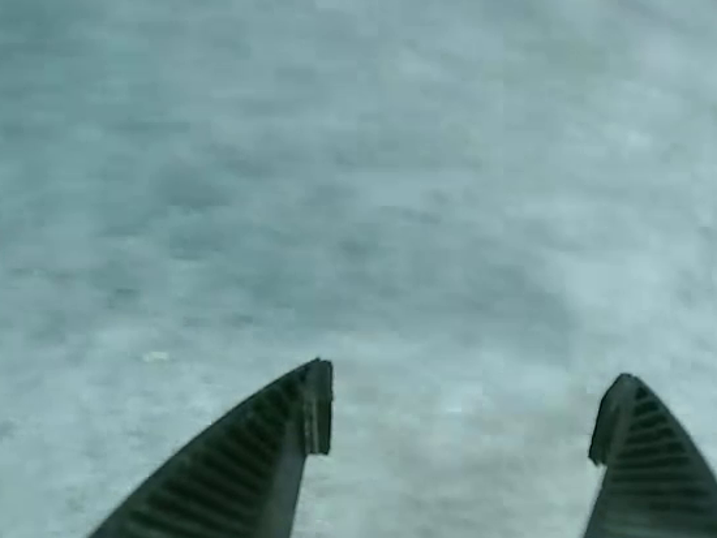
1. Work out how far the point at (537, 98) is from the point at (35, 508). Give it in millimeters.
161 mm
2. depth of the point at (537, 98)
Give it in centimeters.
10.4 cm
